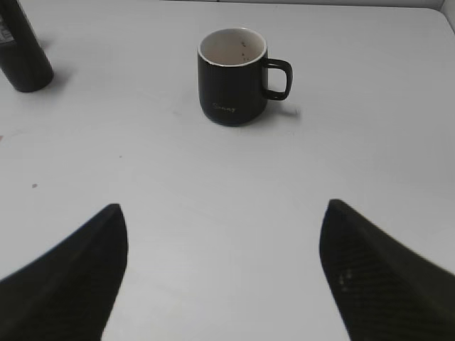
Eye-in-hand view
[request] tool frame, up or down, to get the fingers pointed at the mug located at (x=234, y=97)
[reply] down
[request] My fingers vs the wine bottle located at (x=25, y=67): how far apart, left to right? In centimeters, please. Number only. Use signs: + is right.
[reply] -25.2
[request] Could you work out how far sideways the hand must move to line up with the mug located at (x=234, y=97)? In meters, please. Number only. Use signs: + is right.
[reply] 0.016
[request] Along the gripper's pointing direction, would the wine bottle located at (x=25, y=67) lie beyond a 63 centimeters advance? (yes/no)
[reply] no
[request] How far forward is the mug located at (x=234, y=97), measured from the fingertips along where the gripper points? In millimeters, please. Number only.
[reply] 296
